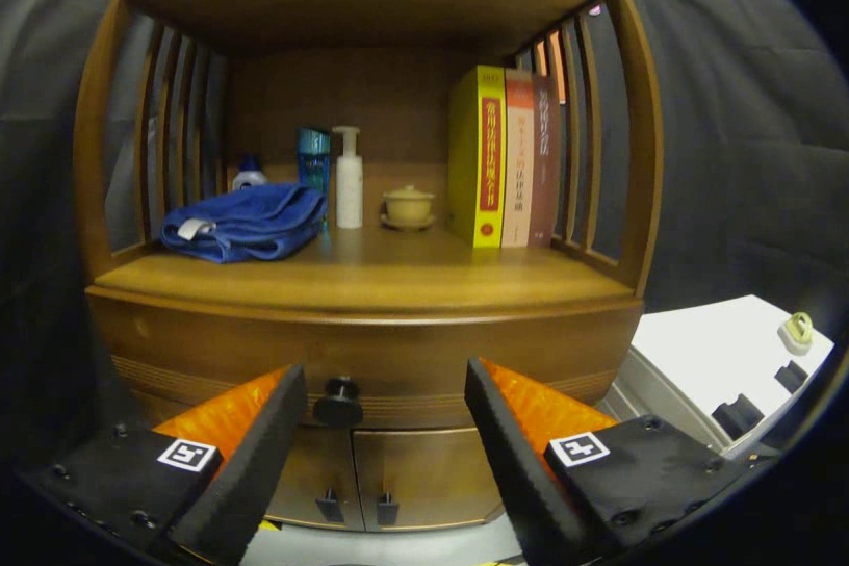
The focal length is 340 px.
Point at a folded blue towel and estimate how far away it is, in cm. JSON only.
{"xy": [245, 221], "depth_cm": 38.3}
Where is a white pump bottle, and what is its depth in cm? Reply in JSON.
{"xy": [348, 179], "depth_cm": 58.3}
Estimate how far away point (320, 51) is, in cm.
57.7
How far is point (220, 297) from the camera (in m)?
0.28
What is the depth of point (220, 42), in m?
0.47
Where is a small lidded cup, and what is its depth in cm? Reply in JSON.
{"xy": [408, 205], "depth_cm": 55.1}
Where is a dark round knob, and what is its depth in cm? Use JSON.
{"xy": [338, 402], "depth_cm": 25.4}
